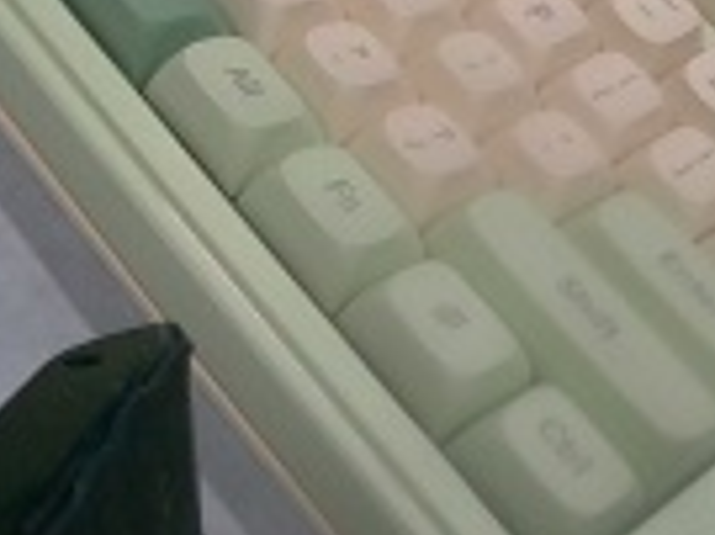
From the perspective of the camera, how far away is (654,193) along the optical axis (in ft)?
0.597

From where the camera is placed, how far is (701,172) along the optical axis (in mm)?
182

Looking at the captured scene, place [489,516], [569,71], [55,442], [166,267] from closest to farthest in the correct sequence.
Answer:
[55,442] → [489,516] → [166,267] → [569,71]

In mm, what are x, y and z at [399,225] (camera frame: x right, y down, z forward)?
(6, -6, 162)

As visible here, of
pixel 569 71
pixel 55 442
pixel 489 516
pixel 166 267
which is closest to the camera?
pixel 55 442

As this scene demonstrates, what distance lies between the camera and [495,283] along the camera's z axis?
0.531 feet

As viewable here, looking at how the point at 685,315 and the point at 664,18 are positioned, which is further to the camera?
the point at 664,18

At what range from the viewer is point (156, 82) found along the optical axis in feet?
0.574

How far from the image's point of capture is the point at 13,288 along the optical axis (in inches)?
6.87

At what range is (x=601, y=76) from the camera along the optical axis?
19.1 cm

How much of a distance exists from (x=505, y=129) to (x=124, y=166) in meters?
0.057

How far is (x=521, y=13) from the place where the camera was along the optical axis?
0.646 feet

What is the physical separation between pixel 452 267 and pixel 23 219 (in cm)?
6.7

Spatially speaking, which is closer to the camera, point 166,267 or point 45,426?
point 45,426

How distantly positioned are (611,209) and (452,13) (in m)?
0.045

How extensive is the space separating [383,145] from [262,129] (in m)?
0.018

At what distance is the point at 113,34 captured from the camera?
179 millimetres

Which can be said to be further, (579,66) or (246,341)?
(579,66)

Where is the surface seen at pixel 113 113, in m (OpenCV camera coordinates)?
(-0.034, -0.022, 0.173)

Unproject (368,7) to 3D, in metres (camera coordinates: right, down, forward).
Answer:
(0.002, -0.042, 0.191)

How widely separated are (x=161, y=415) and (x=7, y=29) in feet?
0.342

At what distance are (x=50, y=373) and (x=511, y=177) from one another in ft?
0.328

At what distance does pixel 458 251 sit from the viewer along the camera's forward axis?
0.540 ft
